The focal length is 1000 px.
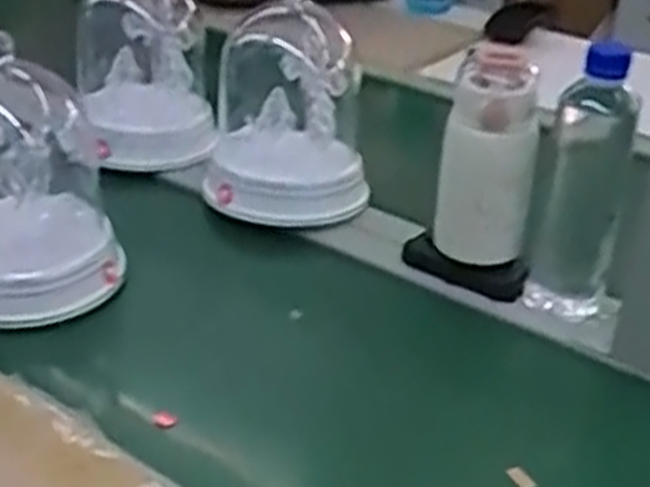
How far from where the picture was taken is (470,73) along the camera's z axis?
2.517 ft

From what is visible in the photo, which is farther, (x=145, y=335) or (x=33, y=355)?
(x=145, y=335)

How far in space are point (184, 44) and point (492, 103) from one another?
0.365 meters

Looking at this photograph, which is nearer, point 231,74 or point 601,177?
point 601,177

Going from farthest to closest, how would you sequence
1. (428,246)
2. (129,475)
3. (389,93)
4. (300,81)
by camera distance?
(389,93), (300,81), (428,246), (129,475)

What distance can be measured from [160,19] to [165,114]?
0.097m

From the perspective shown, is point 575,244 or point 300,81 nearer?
point 575,244

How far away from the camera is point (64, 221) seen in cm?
80.6

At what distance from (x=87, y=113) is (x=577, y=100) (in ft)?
1.512

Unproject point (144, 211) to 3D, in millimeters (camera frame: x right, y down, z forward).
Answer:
(-169, -30, 934)

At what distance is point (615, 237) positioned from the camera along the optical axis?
760 millimetres

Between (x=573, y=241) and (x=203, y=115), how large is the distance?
1.446 ft

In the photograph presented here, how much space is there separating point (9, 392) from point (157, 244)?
0.827 feet

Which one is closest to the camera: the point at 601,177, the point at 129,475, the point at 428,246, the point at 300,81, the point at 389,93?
the point at 129,475

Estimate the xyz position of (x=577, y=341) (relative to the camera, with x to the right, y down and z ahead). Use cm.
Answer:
(19.5, 7.6, 77.3)

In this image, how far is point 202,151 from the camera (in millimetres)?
1046

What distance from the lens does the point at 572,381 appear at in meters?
0.852

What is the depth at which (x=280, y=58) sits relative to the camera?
92.2 cm

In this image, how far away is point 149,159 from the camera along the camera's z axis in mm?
1011

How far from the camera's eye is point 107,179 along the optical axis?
933mm

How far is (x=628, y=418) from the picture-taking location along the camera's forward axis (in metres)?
0.829

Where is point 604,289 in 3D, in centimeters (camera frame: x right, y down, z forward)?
(22.1, 3.6, 78.9)

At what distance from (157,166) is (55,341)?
0.284 metres
